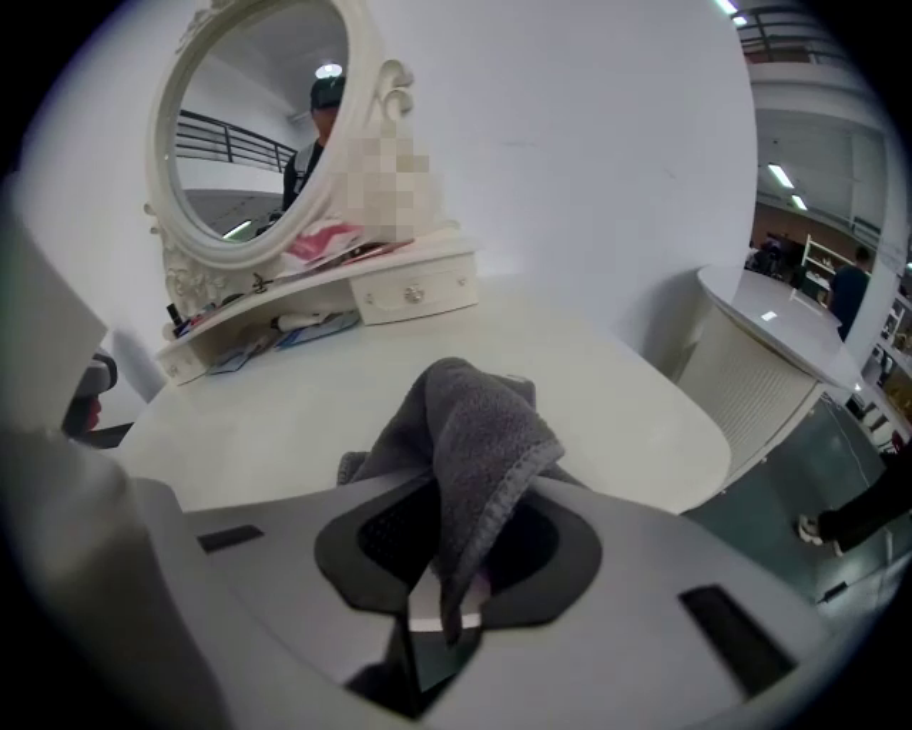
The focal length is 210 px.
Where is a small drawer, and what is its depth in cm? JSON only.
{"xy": [429, 287], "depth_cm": 27.3}
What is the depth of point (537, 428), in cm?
7.4
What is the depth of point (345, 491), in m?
0.070
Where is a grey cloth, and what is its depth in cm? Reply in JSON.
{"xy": [470, 424], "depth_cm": 8.4}
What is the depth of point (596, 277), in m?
0.443
